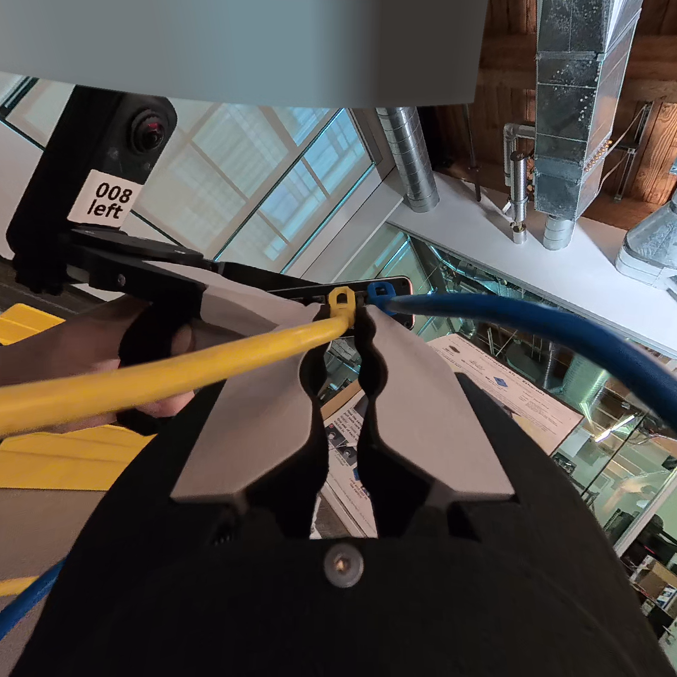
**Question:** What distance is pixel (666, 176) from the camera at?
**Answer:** 234.8 centimetres

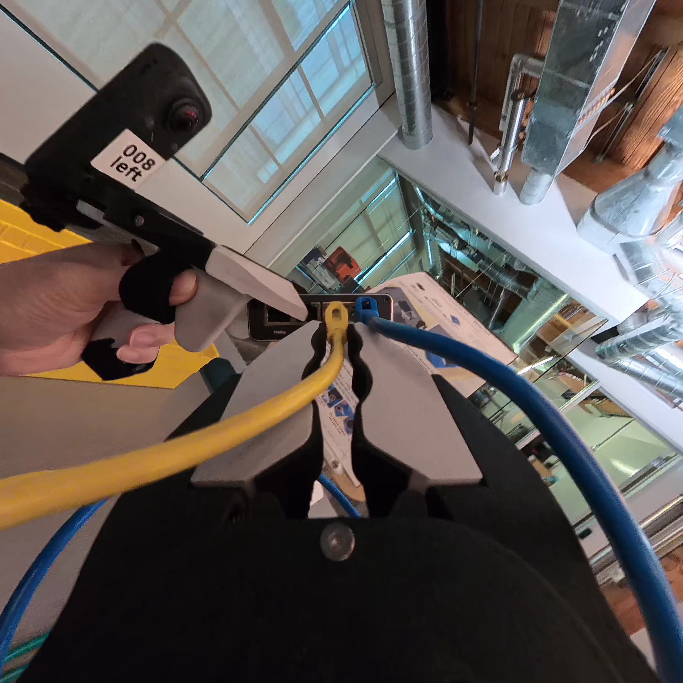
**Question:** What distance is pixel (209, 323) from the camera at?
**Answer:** 15.2 centimetres

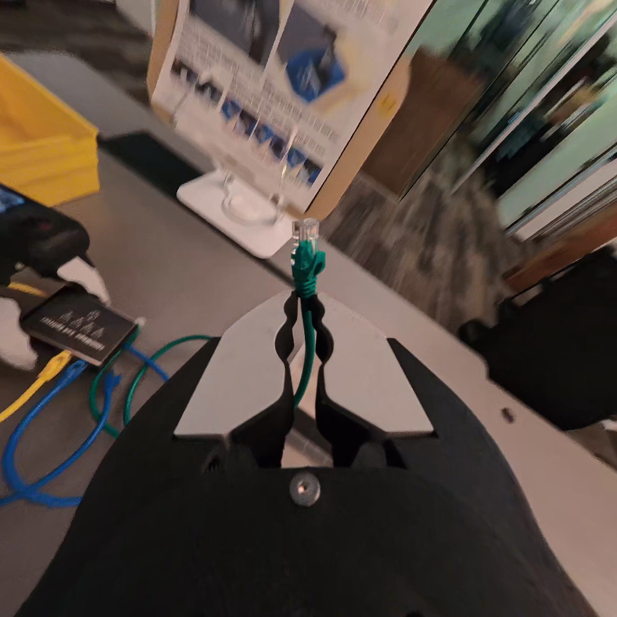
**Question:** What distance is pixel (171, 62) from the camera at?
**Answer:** 36.8 centimetres

